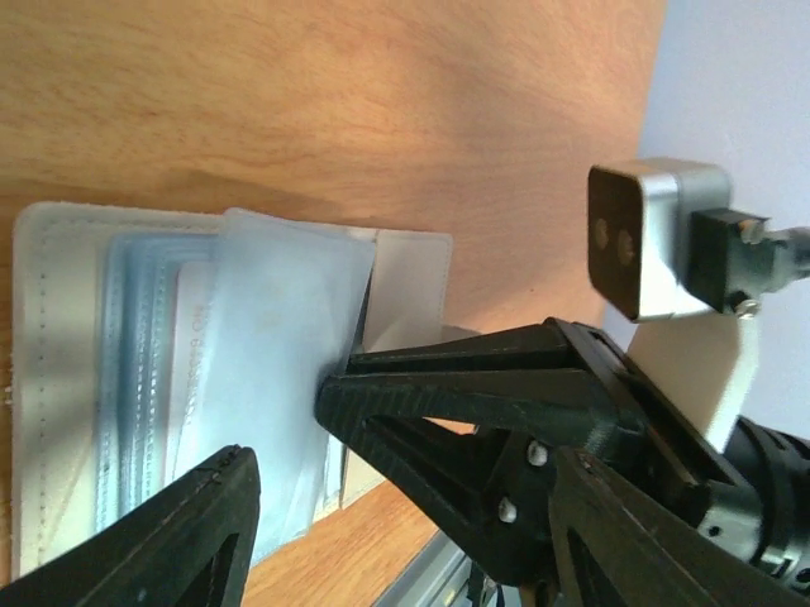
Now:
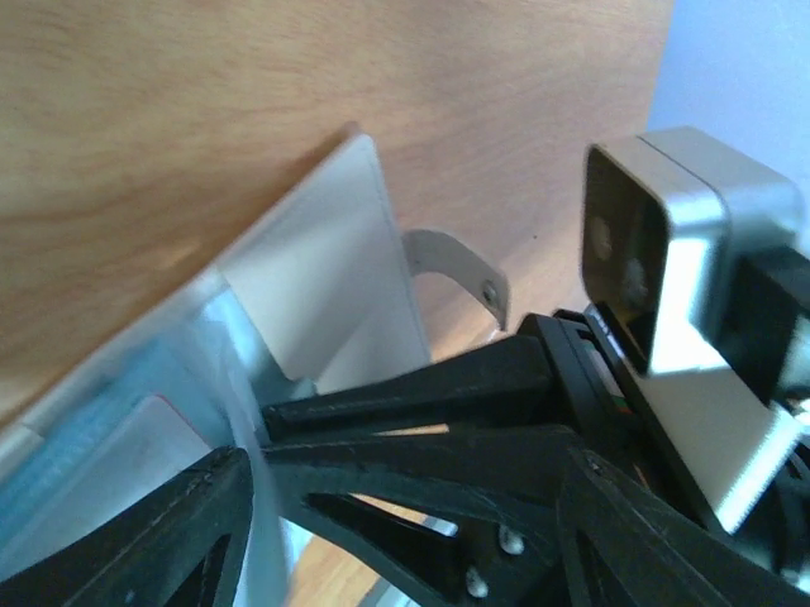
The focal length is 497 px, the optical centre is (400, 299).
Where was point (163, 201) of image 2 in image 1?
[300, 171]
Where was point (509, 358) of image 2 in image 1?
[526, 332]
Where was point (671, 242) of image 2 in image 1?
[648, 211]
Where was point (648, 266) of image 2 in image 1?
[633, 234]
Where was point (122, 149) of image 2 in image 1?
[285, 129]
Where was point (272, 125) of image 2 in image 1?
[367, 139]
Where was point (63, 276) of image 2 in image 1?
[240, 203]
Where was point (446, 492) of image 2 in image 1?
[485, 405]
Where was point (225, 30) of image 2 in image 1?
[351, 70]
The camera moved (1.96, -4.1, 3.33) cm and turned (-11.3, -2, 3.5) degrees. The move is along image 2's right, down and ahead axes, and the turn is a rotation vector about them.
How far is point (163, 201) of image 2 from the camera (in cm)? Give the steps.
Match in image 1: (300, 171)
Lens distortion: small
Without the rotation = (300, 171) rotated by (11.3, 2, -3.5) degrees = (300, 67)
Parallax in x = 300 - 163 = 137 px
Pixels from centre = 300 - 400 = -100 px
Depth = (focal length · move right - pixels from centre · move ahead) / parallax = (497 · 1.96 - (-100) · 3.33) / 137 = (974.12 - (-333)) / 137 = 1307.12 / 137 = 9.5 cm
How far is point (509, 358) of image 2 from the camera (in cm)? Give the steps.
Match in image 1: (526, 332)
Lens distortion: small
Without the rotation = (526, 332) rotated by (11.3, 2, -3.5) degrees = (545, 225)
Parallax in y = 225 - 358 = -133 px
Pixels from centre = 225 - 299 = -74 px
Depth = (focal length · move down - pixels from centre · move ahead) / parallax = (497 · (-4.1) - (-74) · 3.33) / (-133) = (-2037.7 - (-246.42)) / (-133) = -1791.28 / (-133) = 13.5 cm
